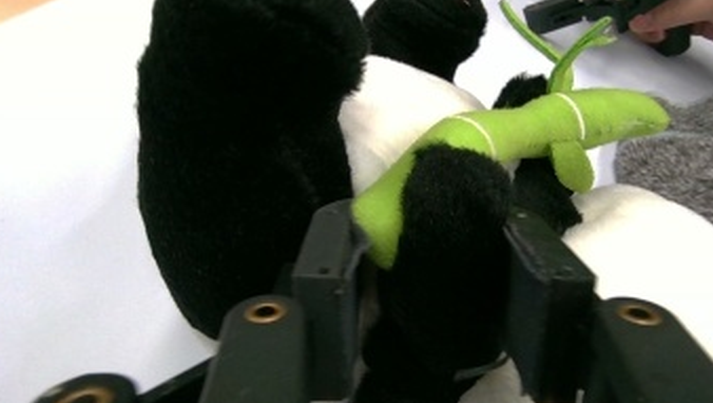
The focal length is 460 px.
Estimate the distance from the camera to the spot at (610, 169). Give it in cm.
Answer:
roughly 29.2cm
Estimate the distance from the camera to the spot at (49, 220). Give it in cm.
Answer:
roughly 20.2cm
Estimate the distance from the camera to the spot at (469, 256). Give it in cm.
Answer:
roughly 9.0cm
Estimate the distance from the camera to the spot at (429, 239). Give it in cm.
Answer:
roughly 9.0cm
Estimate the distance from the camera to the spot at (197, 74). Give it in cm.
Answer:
roughly 9.1cm
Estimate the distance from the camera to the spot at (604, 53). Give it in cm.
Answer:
roughly 36.8cm
